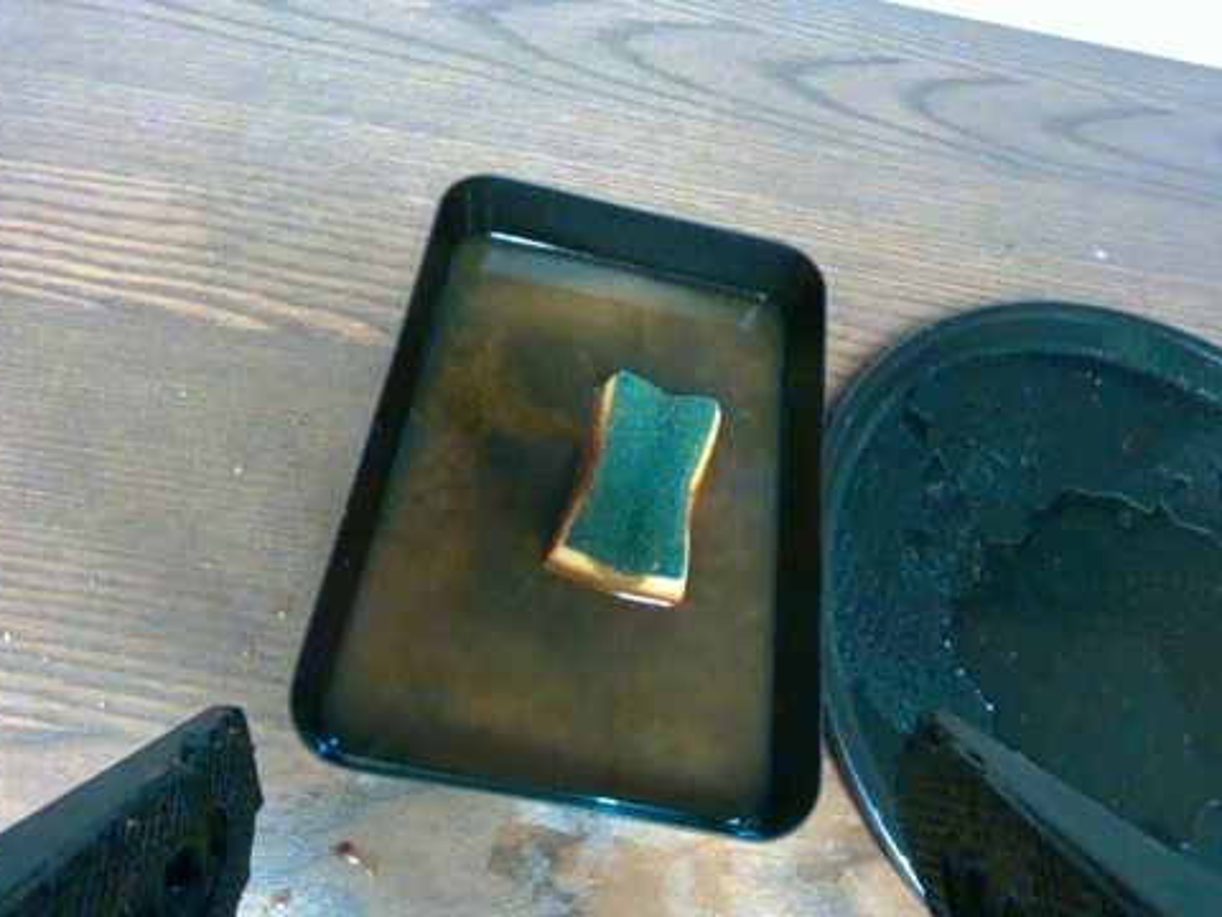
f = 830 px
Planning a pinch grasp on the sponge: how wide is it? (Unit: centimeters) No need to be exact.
5 centimetres.

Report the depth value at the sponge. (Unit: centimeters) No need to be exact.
33 centimetres.

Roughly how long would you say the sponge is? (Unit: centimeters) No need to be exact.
9 centimetres.

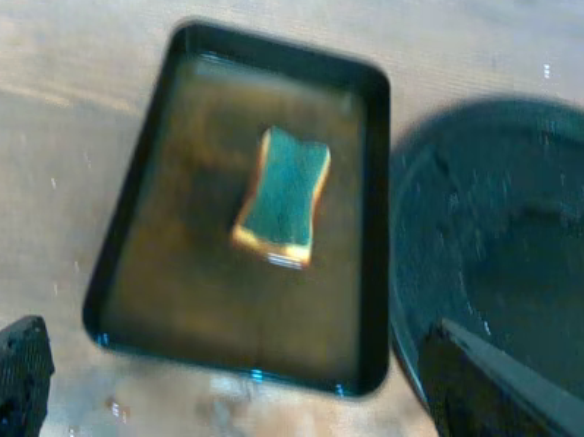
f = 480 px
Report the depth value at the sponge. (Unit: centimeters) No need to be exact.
32 centimetres.

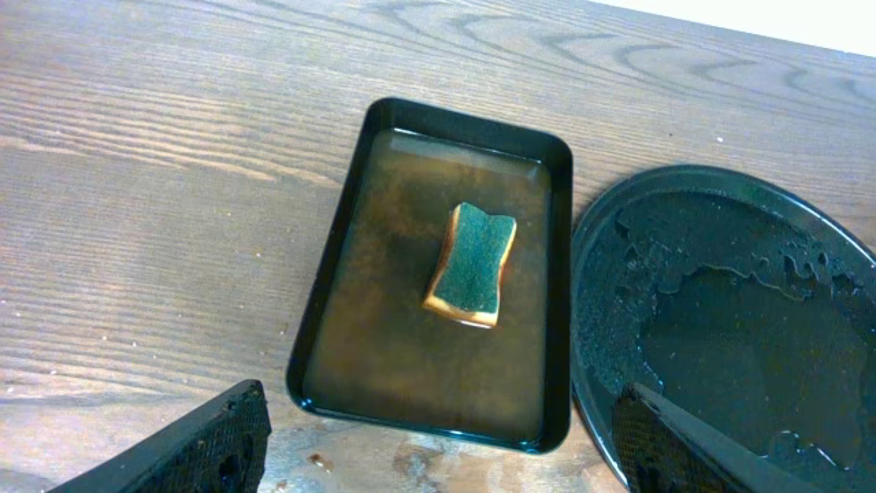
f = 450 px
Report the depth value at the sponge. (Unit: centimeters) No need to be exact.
35 centimetres.

